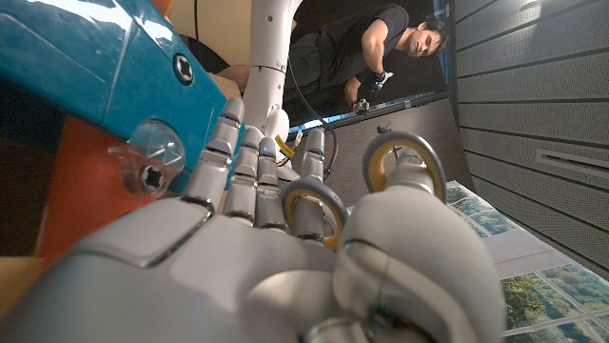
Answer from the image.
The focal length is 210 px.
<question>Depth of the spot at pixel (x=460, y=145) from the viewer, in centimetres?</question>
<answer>191.5</answer>
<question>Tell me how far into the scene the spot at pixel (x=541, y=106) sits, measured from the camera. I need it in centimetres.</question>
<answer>123.2</answer>
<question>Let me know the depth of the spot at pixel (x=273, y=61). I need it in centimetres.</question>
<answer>35.3</answer>
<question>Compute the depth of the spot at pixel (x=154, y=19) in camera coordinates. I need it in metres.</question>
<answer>0.157</answer>
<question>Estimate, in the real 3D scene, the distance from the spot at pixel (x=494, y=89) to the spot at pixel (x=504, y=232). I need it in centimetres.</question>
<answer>133.3</answer>
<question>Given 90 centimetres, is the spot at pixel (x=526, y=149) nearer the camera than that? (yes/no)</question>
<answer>no</answer>
